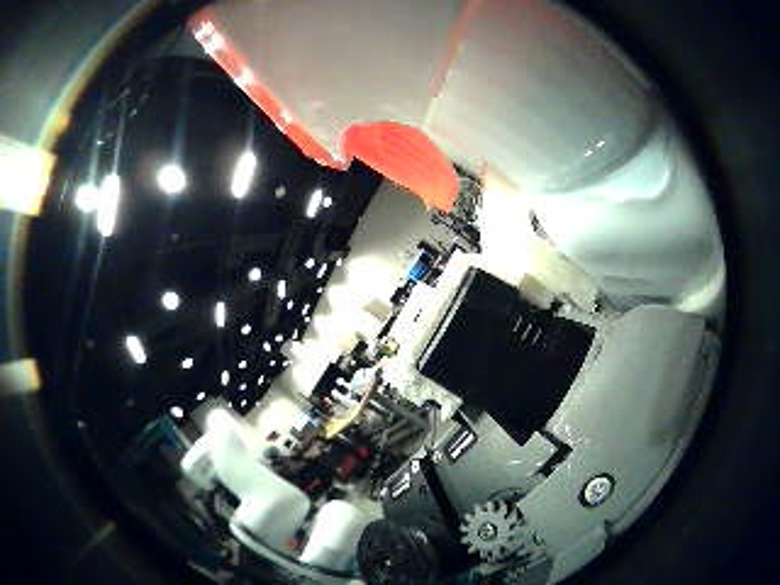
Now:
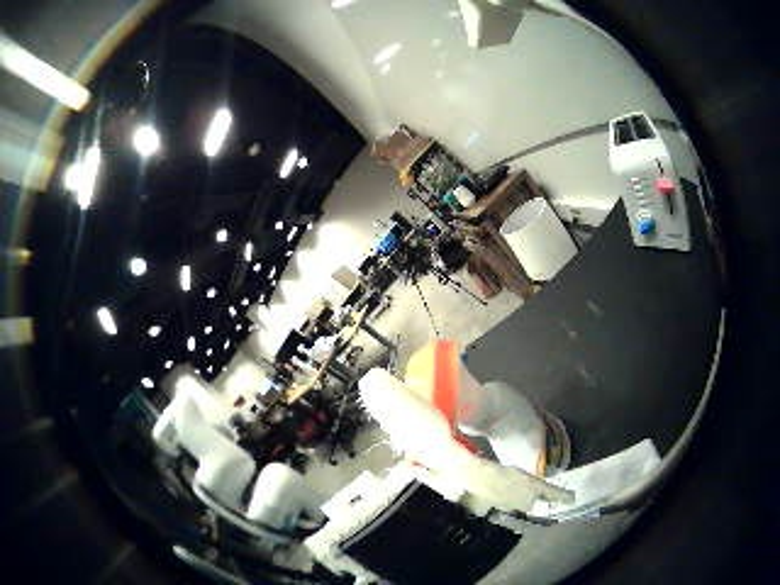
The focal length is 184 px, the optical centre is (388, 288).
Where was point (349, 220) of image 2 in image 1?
[376, 254]
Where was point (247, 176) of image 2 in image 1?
[275, 217]
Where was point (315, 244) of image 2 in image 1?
[345, 280]
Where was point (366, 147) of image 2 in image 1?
[385, 181]
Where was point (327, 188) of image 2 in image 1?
[352, 225]
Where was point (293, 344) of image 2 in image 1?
[332, 377]
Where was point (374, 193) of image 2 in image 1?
[397, 226]
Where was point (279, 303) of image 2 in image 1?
[313, 338]
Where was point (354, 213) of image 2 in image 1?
[380, 246]
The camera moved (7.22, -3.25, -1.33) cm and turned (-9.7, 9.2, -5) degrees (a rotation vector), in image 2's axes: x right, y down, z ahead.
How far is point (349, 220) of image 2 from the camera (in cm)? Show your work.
Match in image 1: (376, 254)
Lens distortion: small
Without the rotation = (376, 254) rotated by (9.7, -9.2, 5) degrees = (349, 217)
Disparity in y = 217 − 220 = -3 px, too small to triangulate
Estimated depth ≈ 583.2 cm
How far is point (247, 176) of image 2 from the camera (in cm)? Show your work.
Match in image 1: (275, 217)
Lens distortion: too large to triangulate
Estimated depth ≈ 269.9 cm
